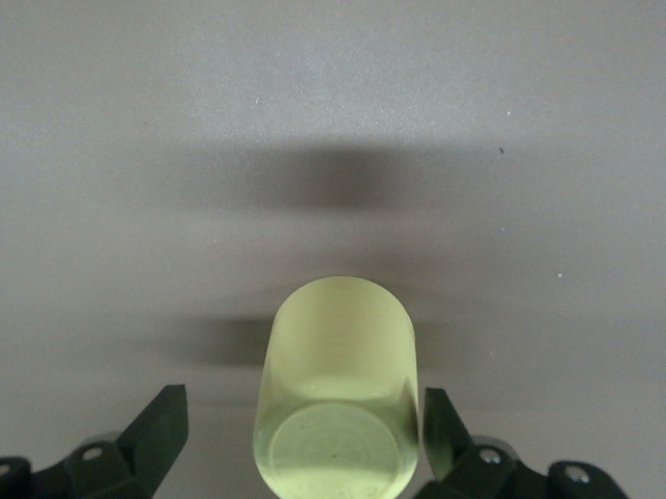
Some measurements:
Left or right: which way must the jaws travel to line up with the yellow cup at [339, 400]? From what I can see, right.
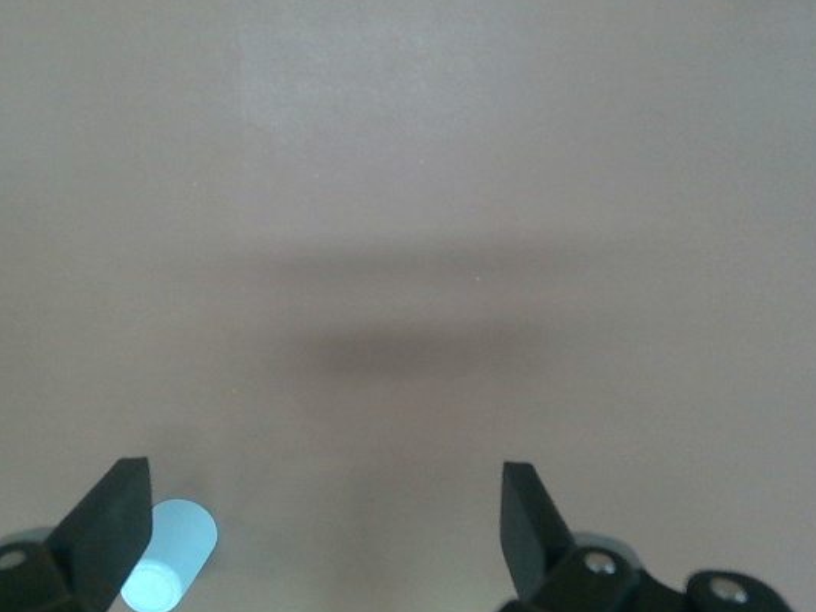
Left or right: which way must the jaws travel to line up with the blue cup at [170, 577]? From what I can see, left.
